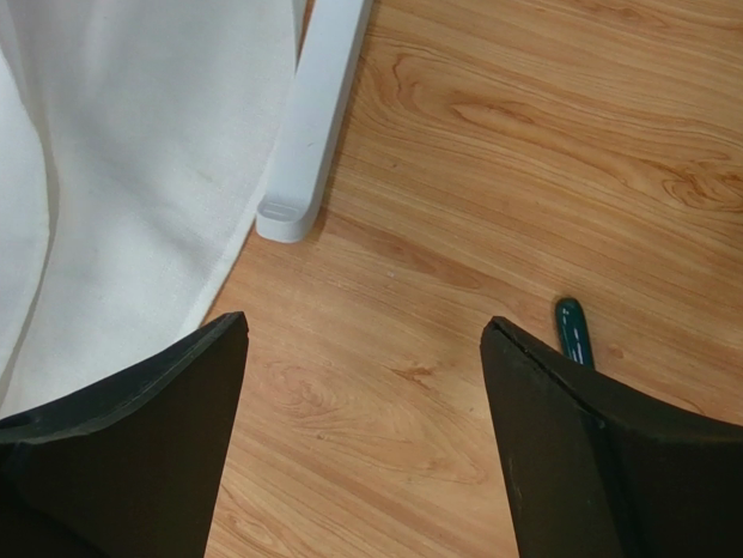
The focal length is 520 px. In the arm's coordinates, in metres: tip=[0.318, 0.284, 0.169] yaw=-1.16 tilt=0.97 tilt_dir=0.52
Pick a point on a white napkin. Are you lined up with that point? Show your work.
White napkin: pixel (73, 102)
Going straight down, the gripper lands at: (406, 318)
Offset right in the image ≈ -0.220 m
Offset up in the image ≈ 0.143 m
Image right, in the arm's axes = (cos(yaw), sin(yaw)) = (cos(-1.16), sin(-1.16)) = (0.399, -0.917)
Image up, in the arm's axes = (-sin(yaw), cos(yaw)) = (0.917, 0.399)
Move = offset right × image right + offset up × image up = -0.220 × (0.399, -0.917) + 0.143 × (0.917, 0.399) = (0.043, 0.259) m
Target = tip + move = (0.318, 0.284) + (0.043, 0.259) = (0.361, 0.543) m
Distance to move = √(0.043² + 0.259²) = 0.263 m
Lined up (within 0.02 m)? 0.263 ≥ 0.02, so no
